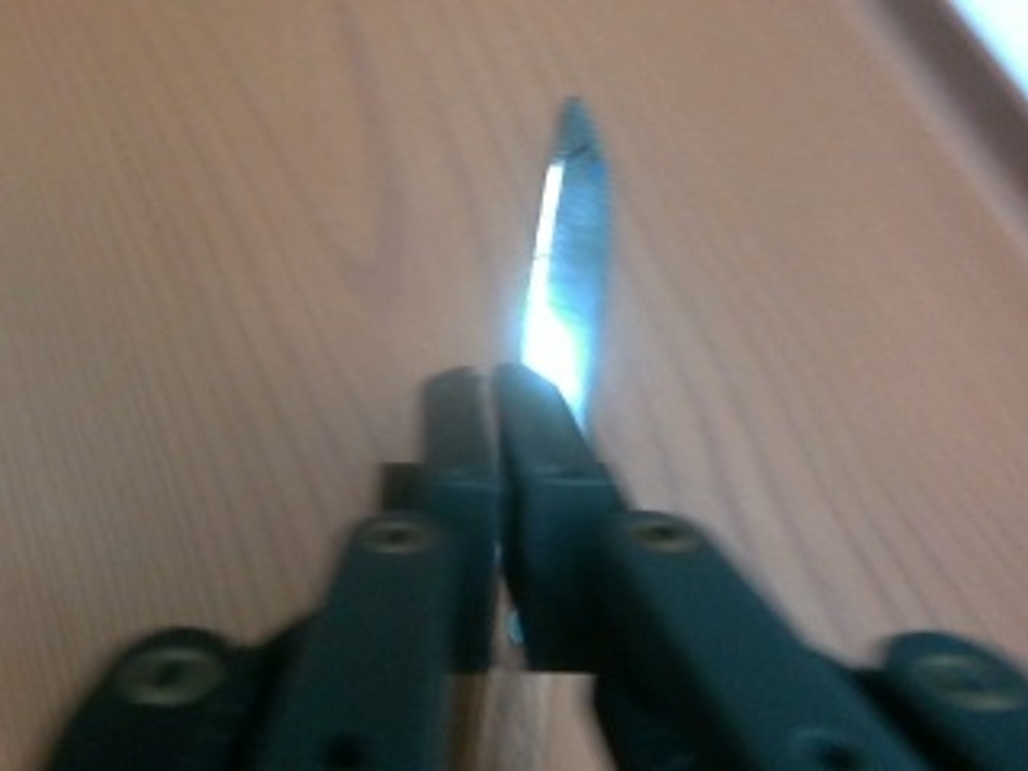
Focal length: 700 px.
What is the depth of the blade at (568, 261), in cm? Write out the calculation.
Real span ≈ 1.6 cm
Edge pixels: (534, 256), (607, 267)
Span in pixels = √((607 − 534)² + (267 − 256)²) = 74 px
Distance = focal length × real span ÷ span in pixels = 700 × 1.6 ÷ 74 = 15.1 cm
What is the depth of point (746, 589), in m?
0.062
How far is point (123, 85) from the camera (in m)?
0.170
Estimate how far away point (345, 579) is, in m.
0.065
